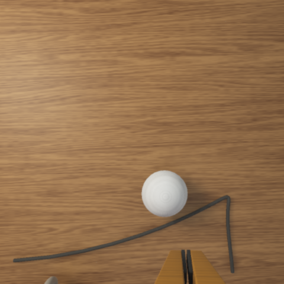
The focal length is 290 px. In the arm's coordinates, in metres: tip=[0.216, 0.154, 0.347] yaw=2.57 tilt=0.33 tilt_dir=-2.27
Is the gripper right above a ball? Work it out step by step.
Ball: at (164, 193)
Going straight down, the gripper lands at: (163, 188)
Gap right in the picture ≈ 0.001 m
Gap up in the picture ≈ -0.008 m
Picture right, in the arm's axes = (cos(yaw), sin(yaw)) = (cos(2.57), sin(2.57)) = (-0.841, 0.541)
Picture up, in the arm's axes = (-sin(yaw), cos(yaw)) = (-0.541, -0.841)
Move = gap right × picture right + gap up × picture up = 0.001 × (-0.841, 0.541) + (-0.008) × (-0.541, -0.841) = (0.003, 0.007) m
Target = tip + move = (0.216, 0.154) + (0.003, 0.007) = (0.219, 0.161) m
Distance to move = √(0.003² + 0.007²) = 0.008 m
Lined up (within 0.02 m)? 0.008 < 0.02, so yes
